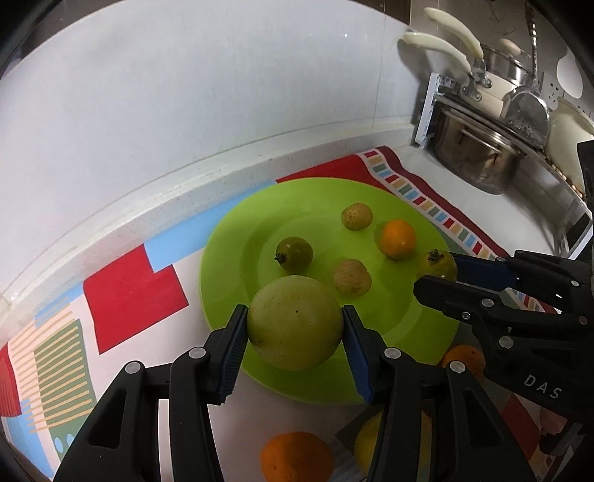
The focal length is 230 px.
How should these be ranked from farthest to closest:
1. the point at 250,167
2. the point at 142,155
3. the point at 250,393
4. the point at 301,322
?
1. the point at 250,167
2. the point at 142,155
3. the point at 250,393
4. the point at 301,322

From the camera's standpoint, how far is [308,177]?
0.846 ft

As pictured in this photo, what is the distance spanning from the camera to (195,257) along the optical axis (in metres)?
0.196

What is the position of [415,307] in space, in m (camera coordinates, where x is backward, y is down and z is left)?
(-0.159, 0.045, -0.096)

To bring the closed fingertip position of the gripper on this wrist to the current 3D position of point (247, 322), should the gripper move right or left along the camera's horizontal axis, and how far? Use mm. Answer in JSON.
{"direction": "left", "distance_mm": 23}

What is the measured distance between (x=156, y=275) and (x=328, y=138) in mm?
256

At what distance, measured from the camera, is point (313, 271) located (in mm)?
186

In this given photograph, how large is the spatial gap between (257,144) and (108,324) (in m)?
0.237

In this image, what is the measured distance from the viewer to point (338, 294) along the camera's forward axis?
17.3 cm

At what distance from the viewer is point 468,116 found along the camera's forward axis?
0.816 feet

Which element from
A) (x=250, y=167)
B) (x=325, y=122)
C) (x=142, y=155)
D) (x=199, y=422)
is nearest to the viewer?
(x=199, y=422)

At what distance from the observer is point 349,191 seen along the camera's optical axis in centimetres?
23.8

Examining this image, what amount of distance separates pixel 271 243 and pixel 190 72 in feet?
0.571

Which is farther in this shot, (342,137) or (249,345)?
(342,137)

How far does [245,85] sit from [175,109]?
7.1cm

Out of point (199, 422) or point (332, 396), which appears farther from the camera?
point (332, 396)

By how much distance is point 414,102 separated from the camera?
1.085 feet

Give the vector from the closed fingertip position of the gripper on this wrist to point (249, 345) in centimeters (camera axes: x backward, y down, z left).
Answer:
(-0.2, 2.4, 2.8)

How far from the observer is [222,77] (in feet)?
0.504

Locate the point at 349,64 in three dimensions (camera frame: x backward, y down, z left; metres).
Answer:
(-0.211, -0.237, -0.070)

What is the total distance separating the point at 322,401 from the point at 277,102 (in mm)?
265

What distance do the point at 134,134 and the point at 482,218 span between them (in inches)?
17.14

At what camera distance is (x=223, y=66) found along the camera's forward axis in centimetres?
14.6

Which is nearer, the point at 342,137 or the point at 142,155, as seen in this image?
the point at 142,155

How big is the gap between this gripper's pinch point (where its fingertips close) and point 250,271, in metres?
0.064

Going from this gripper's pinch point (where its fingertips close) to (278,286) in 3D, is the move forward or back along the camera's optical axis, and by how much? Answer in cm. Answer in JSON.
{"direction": "back", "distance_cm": 2.8}

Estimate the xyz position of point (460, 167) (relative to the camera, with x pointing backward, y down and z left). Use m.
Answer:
(-0.308, -0.149, -0.295)
